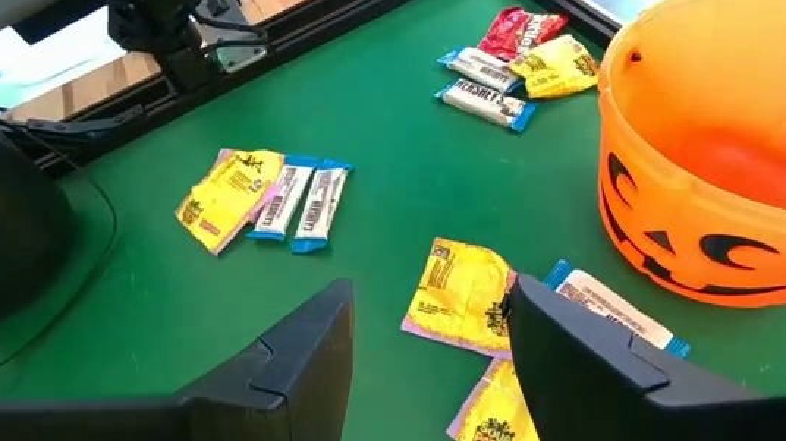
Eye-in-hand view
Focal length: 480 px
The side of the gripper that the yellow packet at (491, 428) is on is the right.
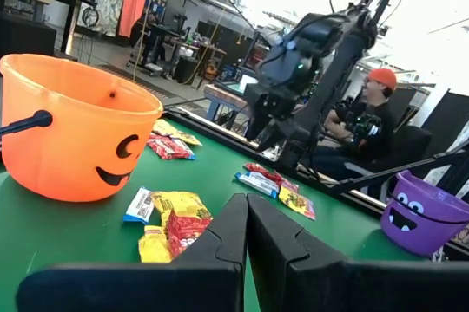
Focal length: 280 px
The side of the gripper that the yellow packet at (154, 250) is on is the left.
